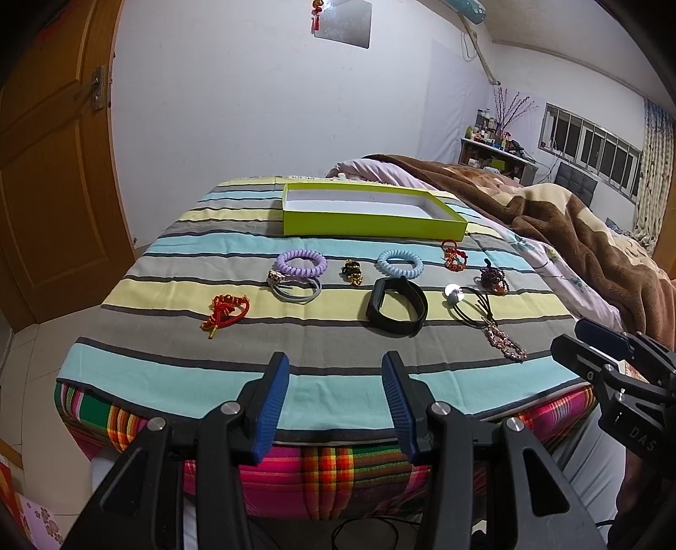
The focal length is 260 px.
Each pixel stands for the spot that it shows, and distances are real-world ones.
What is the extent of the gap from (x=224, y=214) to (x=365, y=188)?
0.254m

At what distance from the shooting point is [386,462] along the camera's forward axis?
5.03 inches

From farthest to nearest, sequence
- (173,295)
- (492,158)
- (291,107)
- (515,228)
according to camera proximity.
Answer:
(492,158)
(291,107)
(515,228)
(173,295)

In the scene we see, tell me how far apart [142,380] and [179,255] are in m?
0.180

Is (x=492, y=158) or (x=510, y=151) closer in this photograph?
(x=510, y=151)

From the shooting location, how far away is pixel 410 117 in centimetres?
156.1

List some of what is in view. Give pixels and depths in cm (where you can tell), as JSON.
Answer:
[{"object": "blue coil tie", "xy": [399, 263]}, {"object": "striped cloth", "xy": [178, 372], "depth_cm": 15.7}, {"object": "purple coil tie", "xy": [302, 263]}]

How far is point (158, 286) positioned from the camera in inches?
9.00

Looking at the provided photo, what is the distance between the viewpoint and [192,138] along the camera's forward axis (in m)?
0.972

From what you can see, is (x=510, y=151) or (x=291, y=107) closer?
(x=291, y=107)

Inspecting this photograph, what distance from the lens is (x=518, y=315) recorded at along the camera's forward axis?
0.795 feet

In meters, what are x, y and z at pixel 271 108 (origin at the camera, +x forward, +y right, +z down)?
(1.091, -0.326, -0.950)

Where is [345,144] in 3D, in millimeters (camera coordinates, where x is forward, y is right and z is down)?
(1447, 73, -919)

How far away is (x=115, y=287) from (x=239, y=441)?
0.274m

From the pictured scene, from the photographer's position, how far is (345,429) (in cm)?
14.0

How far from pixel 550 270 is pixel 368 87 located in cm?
150.4

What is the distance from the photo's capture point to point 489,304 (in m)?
0.244

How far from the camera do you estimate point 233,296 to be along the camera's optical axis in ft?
0.741
